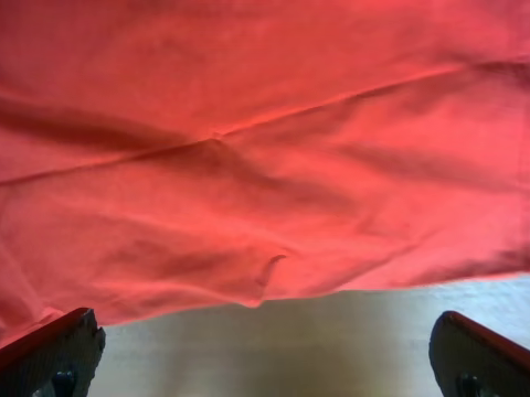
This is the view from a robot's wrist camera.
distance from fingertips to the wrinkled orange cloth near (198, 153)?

About 138 millimetres from the wrinkled orange cloth near (198, 153).

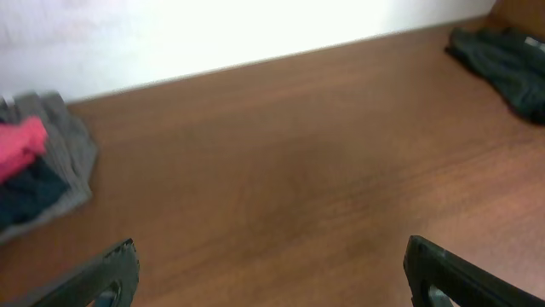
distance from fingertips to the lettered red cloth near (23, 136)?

About 430 millimetres from the lettered red cloth near (23, 136).

